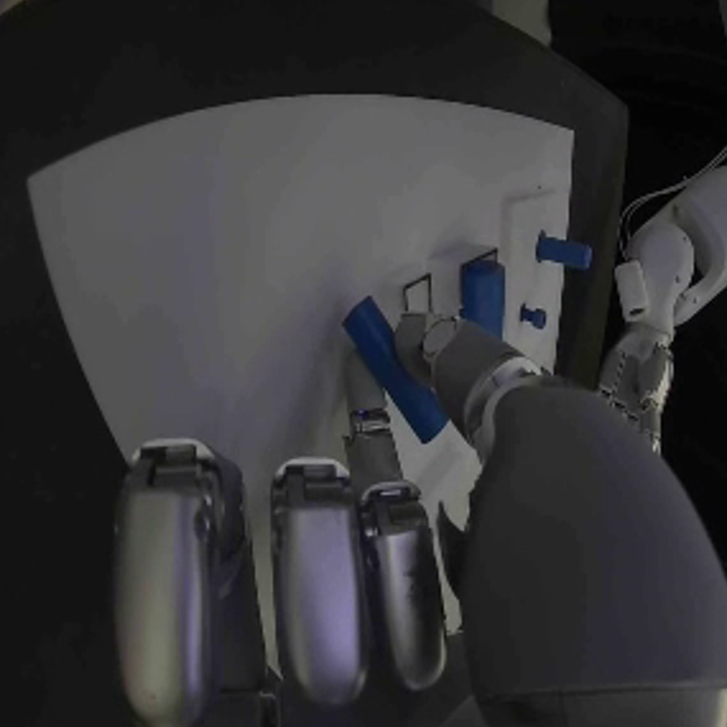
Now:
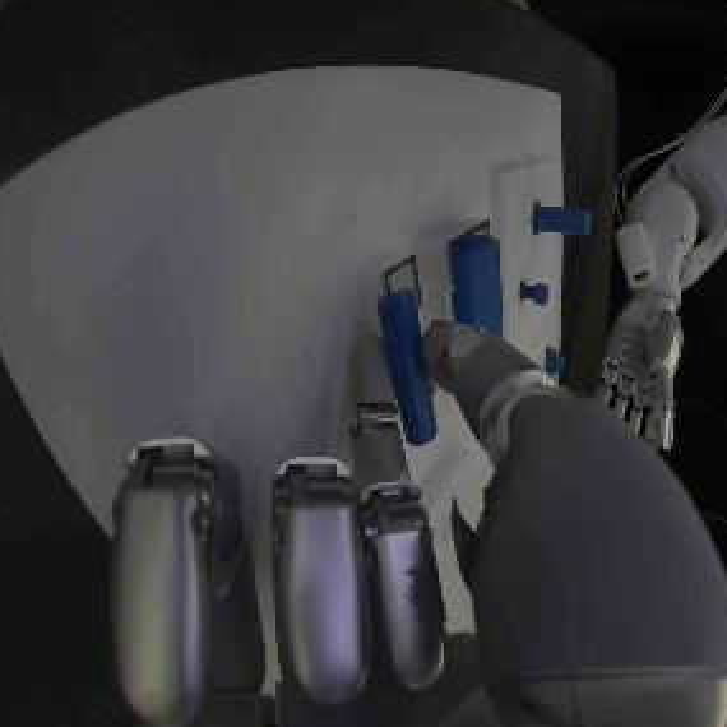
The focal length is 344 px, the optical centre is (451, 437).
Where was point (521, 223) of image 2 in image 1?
[527, 251]
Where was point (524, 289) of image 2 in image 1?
[524, 312]
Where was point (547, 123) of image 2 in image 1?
[558, 158]
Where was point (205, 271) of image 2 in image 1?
[245, 265]
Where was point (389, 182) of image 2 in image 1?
[410, 204]
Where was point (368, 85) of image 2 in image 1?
[399, 112]
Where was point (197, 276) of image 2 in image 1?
[238, 268]
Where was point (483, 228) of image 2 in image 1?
[492, 254]
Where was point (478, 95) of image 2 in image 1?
[496, 129]
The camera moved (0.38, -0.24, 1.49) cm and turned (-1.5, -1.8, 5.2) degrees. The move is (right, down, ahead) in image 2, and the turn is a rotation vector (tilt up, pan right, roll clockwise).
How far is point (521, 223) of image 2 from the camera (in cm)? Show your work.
Same point in image 1: (527, 251)
Lens distortion: too large to triangulate
Estimated depth ≈ 22.3 cm
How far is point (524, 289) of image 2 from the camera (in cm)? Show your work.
Same point in image 1: (524, 312)
Lens distortion: too large to triangulate
Estimated depth ≈ 24.0 cm
